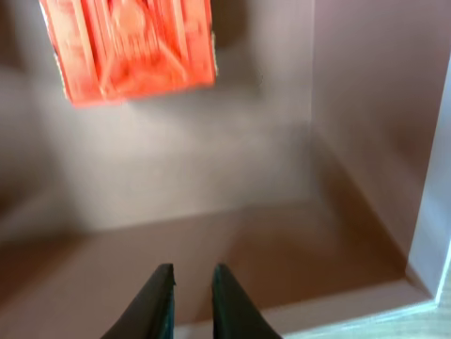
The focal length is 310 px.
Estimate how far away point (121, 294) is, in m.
0.137
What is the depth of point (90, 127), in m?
0.156
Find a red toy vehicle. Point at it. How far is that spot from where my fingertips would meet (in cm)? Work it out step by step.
Where the fingertips would meet: pixel (193, 278), depth ≈ 9.5 cm
Red toy vehicle: pixel (133, 47), depth ≈ 8.0 cm
Ahead = object depth − fingertip depth = 8.0 − 9.5 = -1.5 cm
Right of the fingertips ≈ -1.5 cm
Down from the fingertips ≈ -6.6 cm
Total distance = √(ahead² + right² + down²) = √((-1.5)² + (-1.5)² + (-6.6)²) = 6.9 cm
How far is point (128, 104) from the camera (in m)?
0.156
